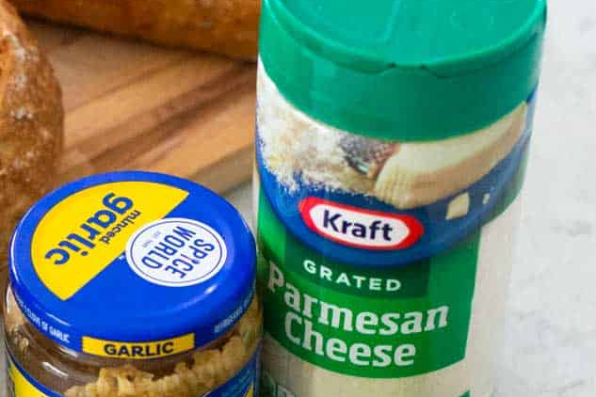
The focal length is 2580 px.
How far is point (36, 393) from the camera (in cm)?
67.9
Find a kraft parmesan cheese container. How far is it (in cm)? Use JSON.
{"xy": [392, 174], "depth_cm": 63.8}
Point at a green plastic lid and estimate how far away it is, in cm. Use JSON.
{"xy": [403, 16], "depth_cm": 62.8}
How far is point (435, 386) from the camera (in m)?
0.692
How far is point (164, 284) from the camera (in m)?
0.661
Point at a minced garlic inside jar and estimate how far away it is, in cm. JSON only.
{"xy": [133, 349], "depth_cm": 65.5}
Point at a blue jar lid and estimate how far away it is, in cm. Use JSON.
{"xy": [132, 266], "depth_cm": 66.7}
